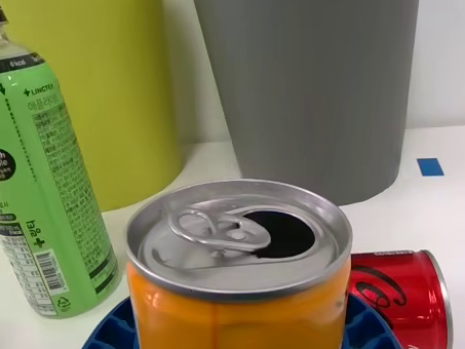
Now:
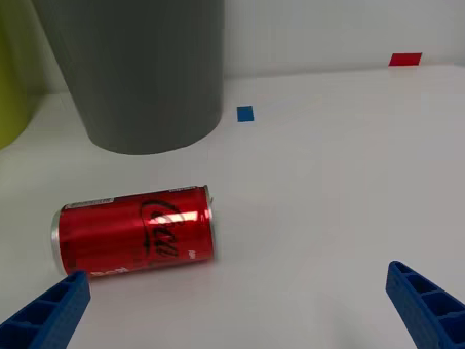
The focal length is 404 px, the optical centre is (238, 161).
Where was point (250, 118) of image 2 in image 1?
[439, 172]
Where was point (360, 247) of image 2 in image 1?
out of view
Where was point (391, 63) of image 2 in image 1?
out of view
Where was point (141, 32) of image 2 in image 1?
[325, 61]
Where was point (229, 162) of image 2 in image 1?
[423, 225]
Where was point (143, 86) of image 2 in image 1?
[319, 126]
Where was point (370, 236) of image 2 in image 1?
out of view
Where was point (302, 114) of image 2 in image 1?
out of view
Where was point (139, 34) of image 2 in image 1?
[322, 63]
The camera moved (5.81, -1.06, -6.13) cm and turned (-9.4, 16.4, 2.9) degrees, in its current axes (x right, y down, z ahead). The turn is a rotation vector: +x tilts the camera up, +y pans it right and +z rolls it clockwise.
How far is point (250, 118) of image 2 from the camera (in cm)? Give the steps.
In image 1: (439, 172)
Lens distortion: small
Corrected for the turn = (439, 172) rotated by (9.4, -16.4, -2.9) degrees = (309, 100)
Parallax in x = 309 - 250 = 59 px
Pixels from centre = 309 - 238 = 71 px
Depth = (focal length * move right - pixels from centre * move ahead) / parallax = (404 * 5.81 - 71 * (-6.13)) / 59 = (2347.24 - (-435.23)) / 59 = 2782.47 / 59 = 47.2 cm
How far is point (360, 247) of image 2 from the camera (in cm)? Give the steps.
In image 1: out of view, so can't triangulate
Depth by eye ~ 29.9 cm
